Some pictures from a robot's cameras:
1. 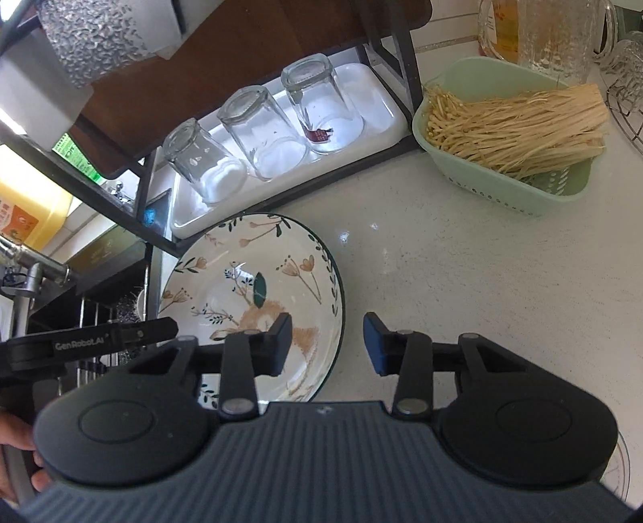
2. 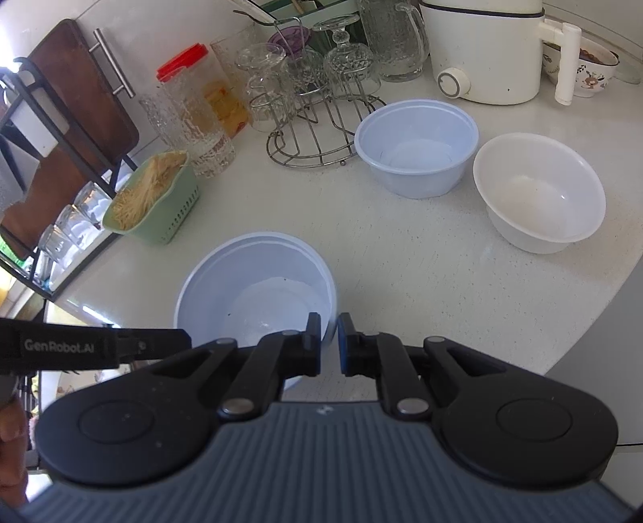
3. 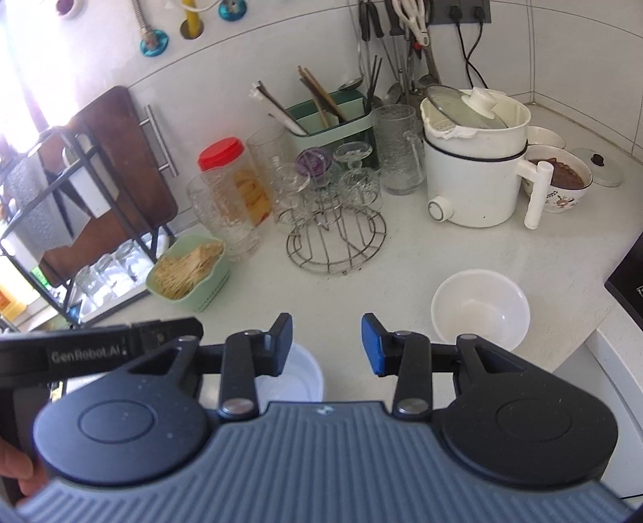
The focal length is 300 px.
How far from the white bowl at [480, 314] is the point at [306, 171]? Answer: 12.5 inches.
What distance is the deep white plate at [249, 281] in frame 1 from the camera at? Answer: 10.2 inches.
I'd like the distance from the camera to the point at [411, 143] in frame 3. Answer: 17.5 inches.
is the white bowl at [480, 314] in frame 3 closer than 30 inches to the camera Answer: Yes.
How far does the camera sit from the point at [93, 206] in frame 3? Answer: 15.1 inches.
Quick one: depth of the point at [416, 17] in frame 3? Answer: 15.7 inches.
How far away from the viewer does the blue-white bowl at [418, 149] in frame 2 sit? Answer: 12.0 inches.
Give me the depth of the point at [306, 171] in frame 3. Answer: 17.2 inches.
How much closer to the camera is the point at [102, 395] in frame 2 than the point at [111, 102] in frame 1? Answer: 6.5 inches.
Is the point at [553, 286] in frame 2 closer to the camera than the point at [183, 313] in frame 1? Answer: Yes.
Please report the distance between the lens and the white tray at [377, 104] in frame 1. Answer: 10.9 inches.
